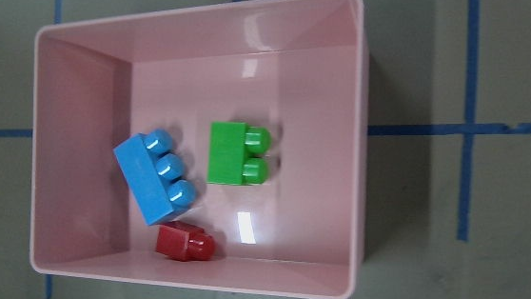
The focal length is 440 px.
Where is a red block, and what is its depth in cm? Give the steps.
Location: (183, 241)
Opposite edges: (158, 236), (214, 248)
Span in the image = √((214 − 158)² + (248 − 236)²) = 57 px
Actual span ≈ 6.0 cm
Depth = focal length × actual span / span in the image = 440 × 6.0 / 57 = 46.3 cm
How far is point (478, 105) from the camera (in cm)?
41.0
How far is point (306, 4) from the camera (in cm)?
36.3
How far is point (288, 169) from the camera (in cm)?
46.3
